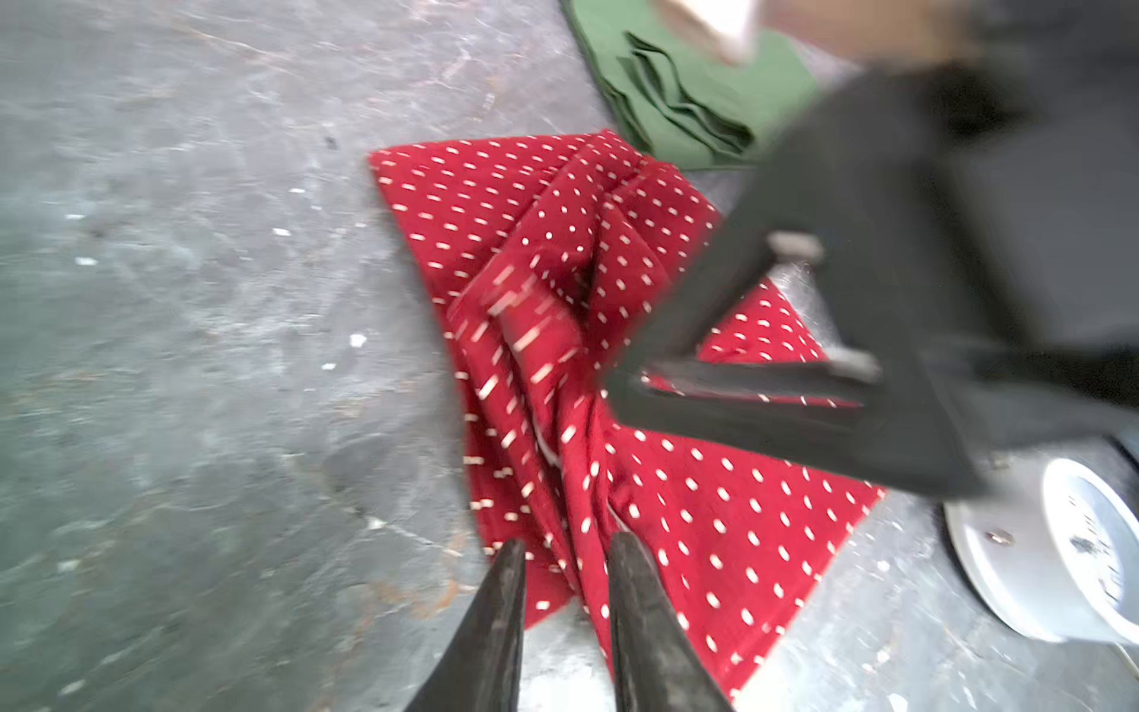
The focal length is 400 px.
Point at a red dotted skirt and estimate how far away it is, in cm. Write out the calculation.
Location: (710, 505)
Opposite edges: (456, 141), (765, 659)
Apparent size = √((765 - 456)² + (659 - 141)²) = 603 px
Real size ≈ 29.0 cm
Distance = focal length × real size / apparent size = 400 × 29.0 / 603 = 19.2 cm
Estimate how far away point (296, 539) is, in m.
0.155
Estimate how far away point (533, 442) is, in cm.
16.3
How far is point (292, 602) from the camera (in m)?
0.146
